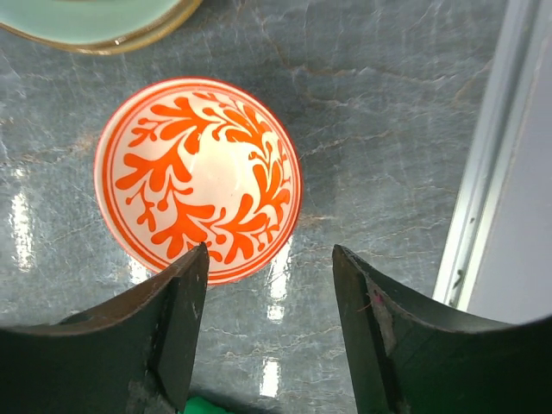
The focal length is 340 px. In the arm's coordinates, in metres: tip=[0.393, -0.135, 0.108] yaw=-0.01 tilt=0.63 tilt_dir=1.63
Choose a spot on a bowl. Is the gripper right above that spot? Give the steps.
Bowl: pixel (196, 163)
Where the gripper would land: (274, 222)
Gap right in the picture: about -0.053 m
Gap up in the picture: about 0.031 m
Picture right, in the arm's axes = (cos(yaw), sin(yaw)) = (cos(-0.01), sin(-0.01)) = (1.000, -0.010)
Picture up, in the arm's axes = (-sin(yaw), cos(yaw)) = (0.010, 1.000)
Move = gap right * picture right + gap up * picture up = -0.053 * (1.000, -0.010) + 0.031 * (0.010, 1.000) = (-0.053, 0.032) m
New position = tip + move = (0.393, -0.135) + (-0.053, 0.032) = (0.340, -0.103) m
Distance to move = sqrt((-0.053)^2 + 0.032^2) = 0.062 m
Lined up (within 0.02 m)? 0.062 >= 0.02, so no
